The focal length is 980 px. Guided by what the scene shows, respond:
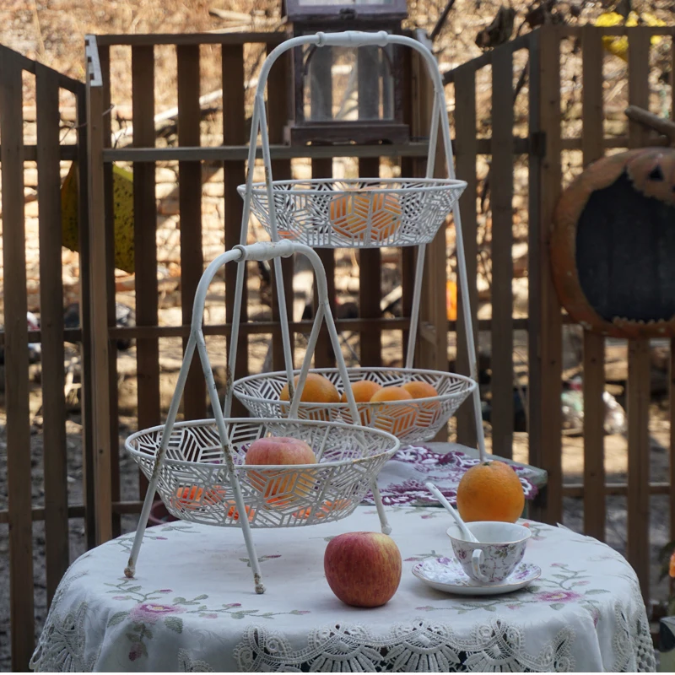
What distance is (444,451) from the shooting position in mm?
2412

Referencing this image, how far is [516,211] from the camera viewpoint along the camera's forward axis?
589cm

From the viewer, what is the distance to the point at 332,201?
189 cm

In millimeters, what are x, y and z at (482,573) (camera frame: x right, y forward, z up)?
(194, 1319, -317)

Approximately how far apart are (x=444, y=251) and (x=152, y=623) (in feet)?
6.25

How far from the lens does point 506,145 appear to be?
3086 mm

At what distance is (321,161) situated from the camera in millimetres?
3195

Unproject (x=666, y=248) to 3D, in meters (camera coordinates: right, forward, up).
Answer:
(0.99, 2.96, 0.27)

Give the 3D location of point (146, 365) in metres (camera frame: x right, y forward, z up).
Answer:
(-0.63, 3.23, -0.09)

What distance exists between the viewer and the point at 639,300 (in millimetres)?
2961

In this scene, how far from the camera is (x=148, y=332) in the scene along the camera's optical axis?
316cm

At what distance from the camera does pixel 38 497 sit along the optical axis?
4719 mm

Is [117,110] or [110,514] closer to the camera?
[110,514]

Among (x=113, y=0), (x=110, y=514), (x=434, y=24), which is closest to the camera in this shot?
(x=110, y=514)

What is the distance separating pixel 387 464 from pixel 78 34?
5081mm

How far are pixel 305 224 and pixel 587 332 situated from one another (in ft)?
4.88

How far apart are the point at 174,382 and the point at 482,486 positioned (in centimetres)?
410

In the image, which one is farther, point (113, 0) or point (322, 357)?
point (113, 0)

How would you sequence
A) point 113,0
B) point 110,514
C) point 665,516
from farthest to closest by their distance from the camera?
point 113,0, point 665,516, point 110,514

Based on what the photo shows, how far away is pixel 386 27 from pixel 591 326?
3.61 ft

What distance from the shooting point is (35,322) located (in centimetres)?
557

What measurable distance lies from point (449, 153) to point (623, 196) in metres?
1.12
